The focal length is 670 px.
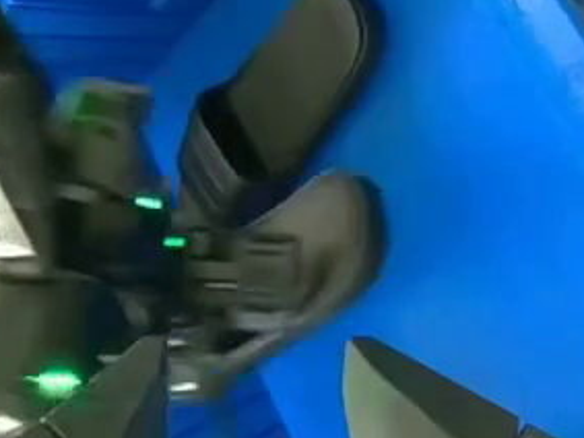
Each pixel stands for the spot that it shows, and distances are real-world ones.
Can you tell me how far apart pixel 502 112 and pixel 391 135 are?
3.21 inches

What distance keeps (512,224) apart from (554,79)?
0.773ft

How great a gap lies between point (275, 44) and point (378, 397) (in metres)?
0.452

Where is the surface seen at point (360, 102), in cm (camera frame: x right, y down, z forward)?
(4.9, -8.7, 51.6)

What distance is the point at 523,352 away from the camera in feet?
1.564

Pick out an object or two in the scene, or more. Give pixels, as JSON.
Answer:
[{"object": "black slide", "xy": [345, 226]}]

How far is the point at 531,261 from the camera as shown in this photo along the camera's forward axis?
1.519ft

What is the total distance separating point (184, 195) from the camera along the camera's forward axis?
0.582 meters

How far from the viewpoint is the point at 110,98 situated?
0.788 feet

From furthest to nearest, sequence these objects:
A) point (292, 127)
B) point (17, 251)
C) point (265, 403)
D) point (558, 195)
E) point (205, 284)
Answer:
point (265, 403), point (292, 127), point (558, 195), point (205, 284), point (17, 251)

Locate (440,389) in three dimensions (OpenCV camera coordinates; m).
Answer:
(0.019, 0.022, 0.088)

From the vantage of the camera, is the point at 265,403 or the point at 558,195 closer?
the point at 558,195

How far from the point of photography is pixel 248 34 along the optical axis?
1.844 feet

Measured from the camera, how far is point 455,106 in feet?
1.553

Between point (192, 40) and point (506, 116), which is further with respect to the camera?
point (192, 40)

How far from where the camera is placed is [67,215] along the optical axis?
22.6 centimetres

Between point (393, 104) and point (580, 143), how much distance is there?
26.7cm

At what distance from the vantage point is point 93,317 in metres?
0.237
